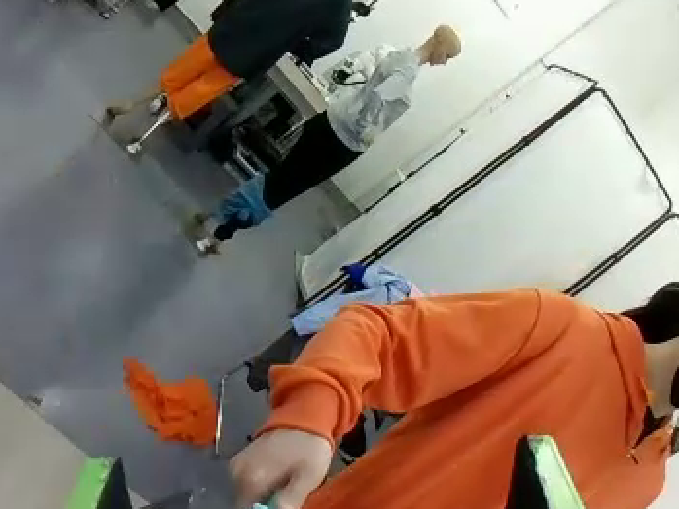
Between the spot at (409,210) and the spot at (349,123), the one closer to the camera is the spot at (349,123).
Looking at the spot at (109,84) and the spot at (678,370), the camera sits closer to the spot at (678,370).
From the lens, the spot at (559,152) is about 397 cm away.
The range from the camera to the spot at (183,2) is 539 cm.
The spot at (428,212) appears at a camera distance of 440 cm.
